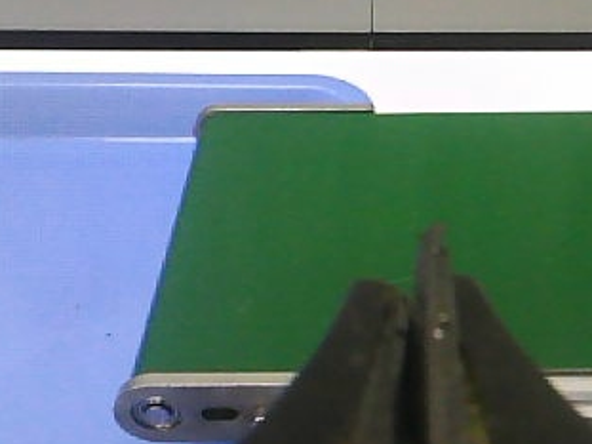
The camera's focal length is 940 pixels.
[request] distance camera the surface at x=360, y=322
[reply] 10.0 cm
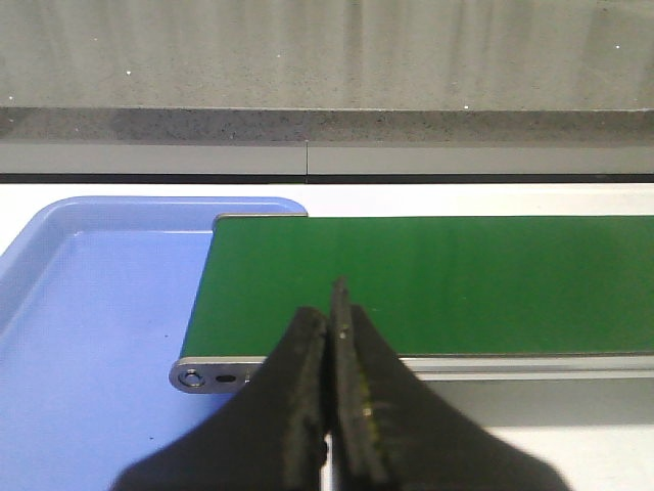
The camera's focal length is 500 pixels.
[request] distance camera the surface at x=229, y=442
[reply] 6.1 cm
